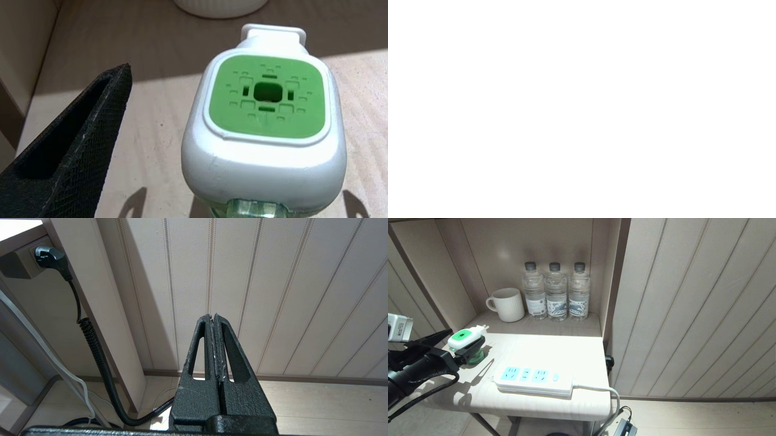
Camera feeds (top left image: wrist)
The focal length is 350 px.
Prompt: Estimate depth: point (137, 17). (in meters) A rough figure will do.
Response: I'd estimate 0.30 meters.

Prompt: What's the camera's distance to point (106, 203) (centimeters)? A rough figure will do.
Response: Approximately 18 centimeters.

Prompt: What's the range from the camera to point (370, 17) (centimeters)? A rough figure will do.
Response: That's 27 centimeters.

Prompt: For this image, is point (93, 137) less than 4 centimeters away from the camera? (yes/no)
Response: no

